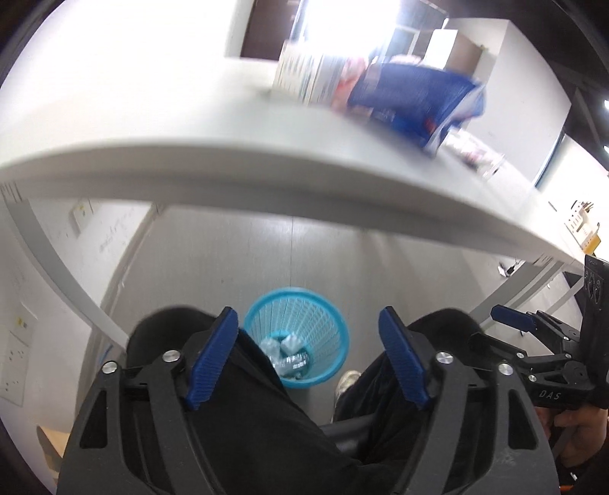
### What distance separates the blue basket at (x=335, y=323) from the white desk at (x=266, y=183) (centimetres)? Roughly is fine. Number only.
54

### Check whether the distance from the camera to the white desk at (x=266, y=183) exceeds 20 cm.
Nope

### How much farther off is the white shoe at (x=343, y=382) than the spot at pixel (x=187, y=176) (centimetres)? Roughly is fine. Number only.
55

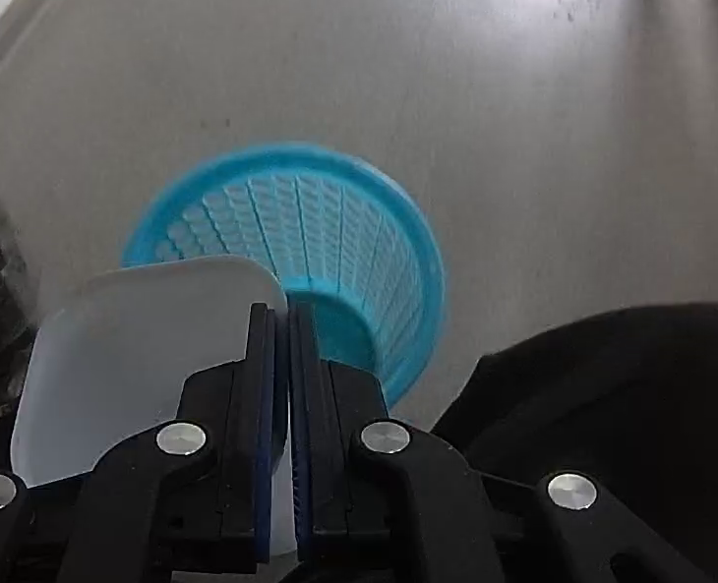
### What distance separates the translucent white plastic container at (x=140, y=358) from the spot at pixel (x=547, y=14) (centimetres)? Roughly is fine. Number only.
99

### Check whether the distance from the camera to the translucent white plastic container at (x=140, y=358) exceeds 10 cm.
Yep

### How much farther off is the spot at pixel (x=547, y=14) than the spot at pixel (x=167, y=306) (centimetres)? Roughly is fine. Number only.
78

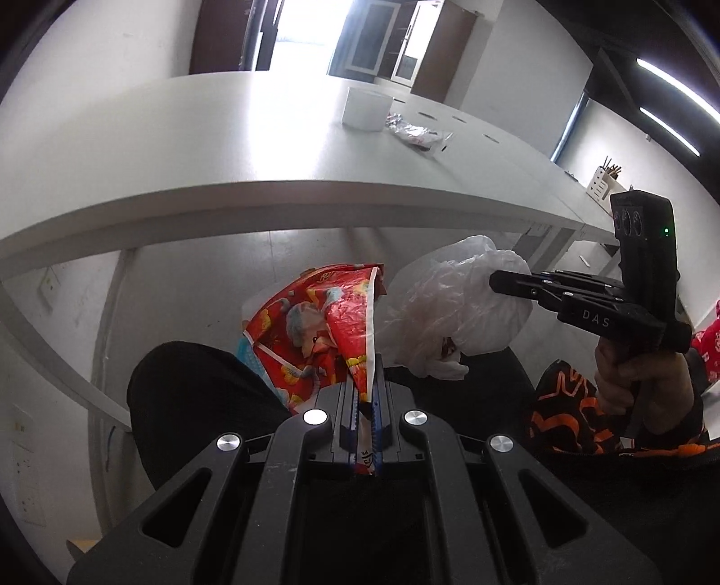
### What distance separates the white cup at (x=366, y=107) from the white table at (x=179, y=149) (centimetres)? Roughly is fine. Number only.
25

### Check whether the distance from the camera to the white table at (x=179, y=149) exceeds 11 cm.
Yep

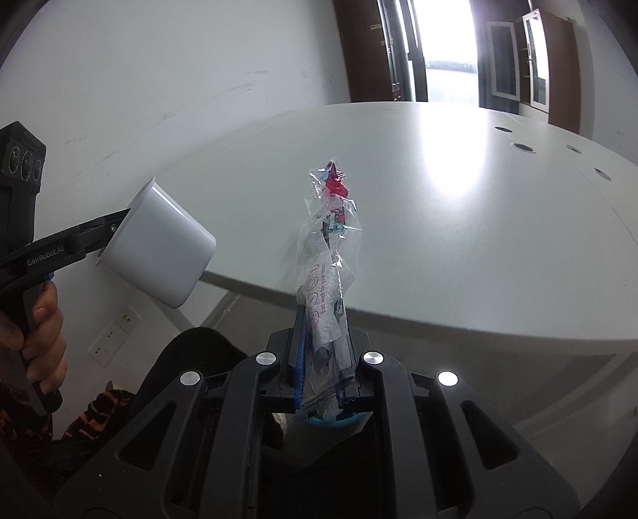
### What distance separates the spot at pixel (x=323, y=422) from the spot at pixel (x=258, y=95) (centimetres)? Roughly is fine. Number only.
141

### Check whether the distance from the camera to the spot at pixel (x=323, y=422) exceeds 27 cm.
Yep

